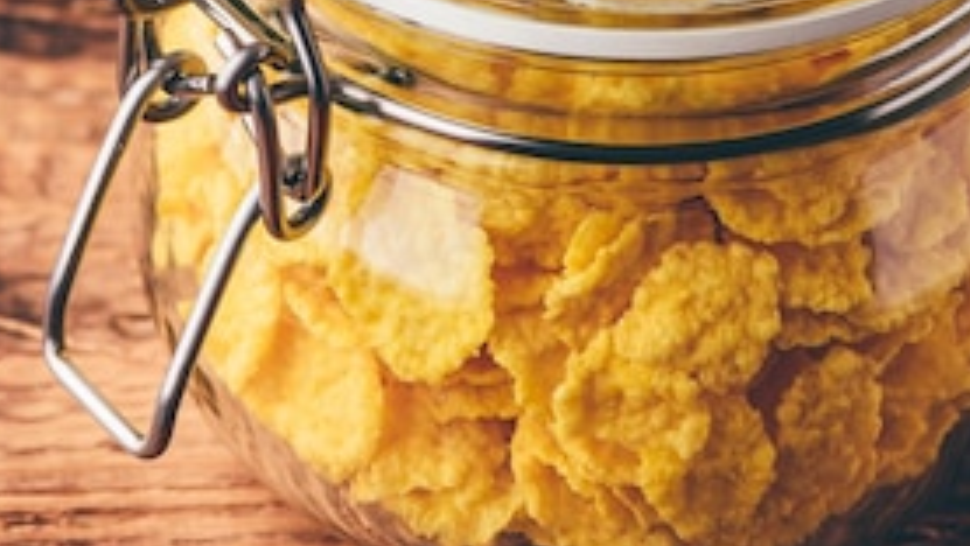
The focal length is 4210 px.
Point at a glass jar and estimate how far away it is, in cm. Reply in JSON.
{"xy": [614, 1], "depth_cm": 44.3}
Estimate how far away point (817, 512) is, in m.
0.468
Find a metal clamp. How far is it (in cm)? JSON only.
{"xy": [190, 82], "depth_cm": 46.0}
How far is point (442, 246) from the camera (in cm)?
45.7
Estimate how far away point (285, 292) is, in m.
0.469
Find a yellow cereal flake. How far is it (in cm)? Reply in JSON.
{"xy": [414, 274], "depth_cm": 45.6}
